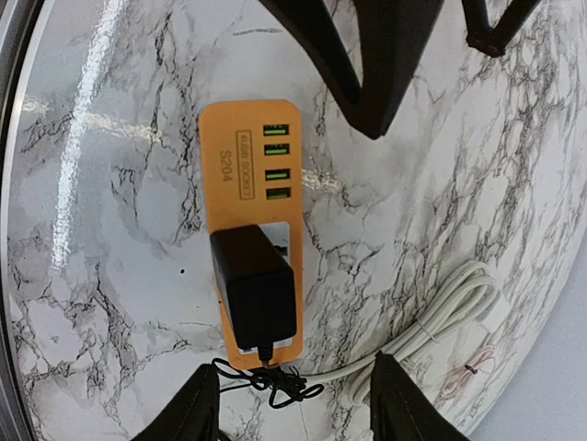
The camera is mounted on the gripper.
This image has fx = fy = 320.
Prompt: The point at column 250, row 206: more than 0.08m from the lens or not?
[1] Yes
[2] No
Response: 1

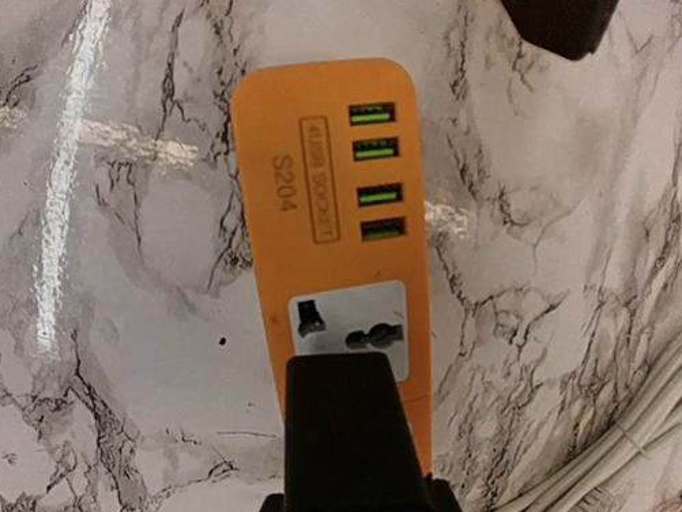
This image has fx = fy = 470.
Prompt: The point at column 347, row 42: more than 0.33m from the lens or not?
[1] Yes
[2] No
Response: 2

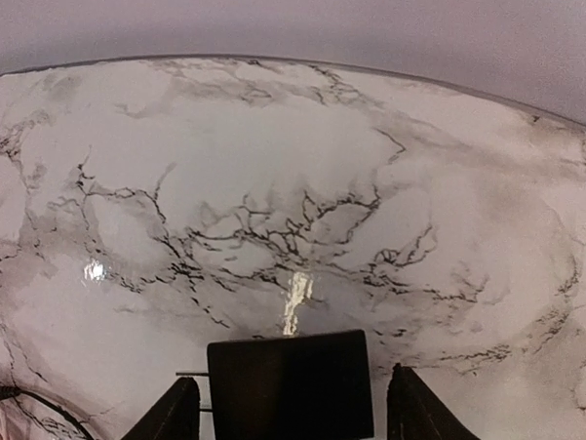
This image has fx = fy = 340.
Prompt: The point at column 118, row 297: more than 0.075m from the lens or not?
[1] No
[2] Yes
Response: 2

